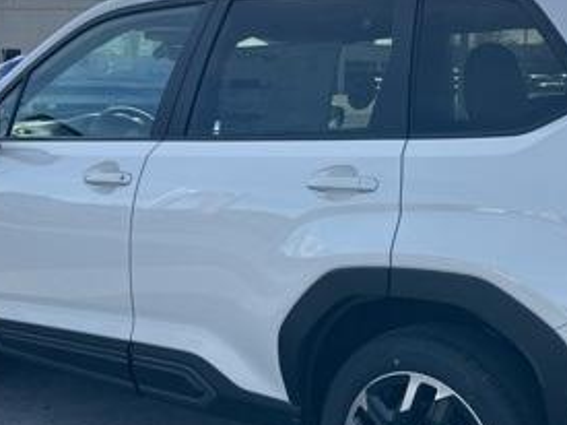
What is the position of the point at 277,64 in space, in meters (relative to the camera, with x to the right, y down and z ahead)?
(-0.02, -0.51, 3.42)

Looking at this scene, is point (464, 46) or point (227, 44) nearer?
point (464, 46)

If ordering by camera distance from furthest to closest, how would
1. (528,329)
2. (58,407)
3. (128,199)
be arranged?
(58,407) → (128,199) → (528,329)

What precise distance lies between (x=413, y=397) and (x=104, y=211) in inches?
56.6

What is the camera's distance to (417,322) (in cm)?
298

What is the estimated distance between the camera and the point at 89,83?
407cm

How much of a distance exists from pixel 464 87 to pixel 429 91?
12 centimetres

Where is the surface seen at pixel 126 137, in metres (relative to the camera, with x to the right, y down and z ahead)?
(-0.58, -0.28, 3.79)

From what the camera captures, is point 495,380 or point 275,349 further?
point 275,349

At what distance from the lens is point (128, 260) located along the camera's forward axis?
12.1 ft

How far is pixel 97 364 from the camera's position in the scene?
3908mm

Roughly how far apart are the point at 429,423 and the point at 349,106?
103 cm

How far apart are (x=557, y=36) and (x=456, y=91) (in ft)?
1.14

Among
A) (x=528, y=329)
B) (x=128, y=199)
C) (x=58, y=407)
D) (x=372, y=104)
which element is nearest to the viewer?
(x=528, y=329)

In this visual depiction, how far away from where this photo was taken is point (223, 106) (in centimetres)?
351

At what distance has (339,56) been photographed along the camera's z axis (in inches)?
128

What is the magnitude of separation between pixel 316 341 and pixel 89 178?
1.17 metres

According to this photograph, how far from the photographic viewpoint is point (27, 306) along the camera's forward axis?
13.7 ft

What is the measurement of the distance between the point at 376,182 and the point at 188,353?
1.05 m

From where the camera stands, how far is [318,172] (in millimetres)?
3082

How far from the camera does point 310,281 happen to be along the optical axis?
10.1ft

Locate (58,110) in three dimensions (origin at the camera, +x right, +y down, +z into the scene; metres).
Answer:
(-0.91, -0.42, 4.16)
